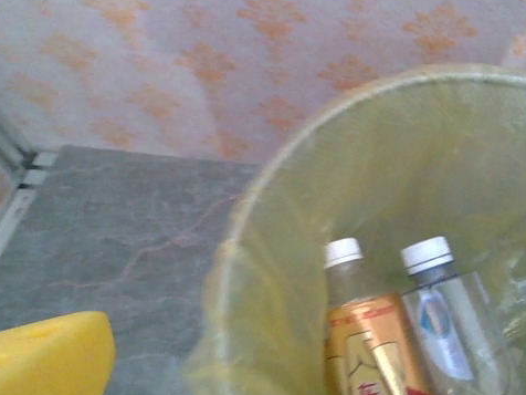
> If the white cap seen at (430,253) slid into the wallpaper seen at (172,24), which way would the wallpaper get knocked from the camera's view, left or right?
Left
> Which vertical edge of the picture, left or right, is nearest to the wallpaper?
Left
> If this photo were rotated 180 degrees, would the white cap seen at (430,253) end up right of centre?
No
